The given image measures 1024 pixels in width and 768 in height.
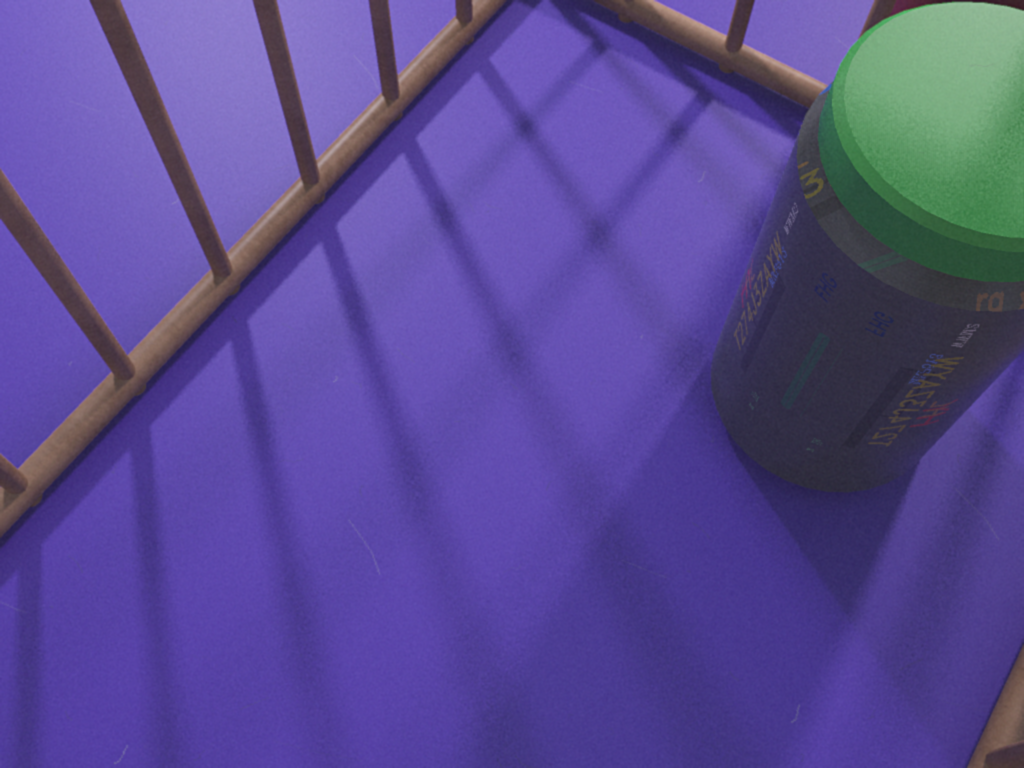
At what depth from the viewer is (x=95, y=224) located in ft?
1.202

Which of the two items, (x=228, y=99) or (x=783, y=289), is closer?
(x=783, y=289)

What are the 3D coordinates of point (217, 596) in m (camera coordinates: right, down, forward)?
(-0.087, 0.063, 0.308)

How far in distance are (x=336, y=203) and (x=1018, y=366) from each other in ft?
0.783

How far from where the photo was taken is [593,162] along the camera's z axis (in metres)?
0.381

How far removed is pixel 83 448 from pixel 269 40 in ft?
0.447

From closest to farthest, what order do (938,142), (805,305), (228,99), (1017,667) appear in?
(938,142), (805,305), (1017,667), (228,99)

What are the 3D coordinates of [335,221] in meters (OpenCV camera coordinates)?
(-0.062, -0.057, 0.368)

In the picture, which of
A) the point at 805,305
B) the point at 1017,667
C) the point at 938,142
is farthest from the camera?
the point at 1017,667

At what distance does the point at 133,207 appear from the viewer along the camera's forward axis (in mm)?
370

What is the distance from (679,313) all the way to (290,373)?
0.430ft

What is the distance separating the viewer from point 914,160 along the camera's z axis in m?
0.214

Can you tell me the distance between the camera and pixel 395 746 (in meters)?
0.290

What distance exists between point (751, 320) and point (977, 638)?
0.118 m

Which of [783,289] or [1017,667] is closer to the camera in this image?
[783,289]

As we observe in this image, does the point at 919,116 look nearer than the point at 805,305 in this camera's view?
Yes

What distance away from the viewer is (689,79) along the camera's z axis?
1.309 feet

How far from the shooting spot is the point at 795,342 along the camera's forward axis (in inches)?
10.40

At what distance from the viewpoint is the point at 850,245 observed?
22.7cm

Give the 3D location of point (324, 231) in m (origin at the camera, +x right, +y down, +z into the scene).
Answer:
(-0.066, -0.053, 0.366)

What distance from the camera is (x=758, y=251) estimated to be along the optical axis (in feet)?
0.899

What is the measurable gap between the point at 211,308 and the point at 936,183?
0.227 m

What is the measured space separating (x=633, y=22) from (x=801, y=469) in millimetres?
200
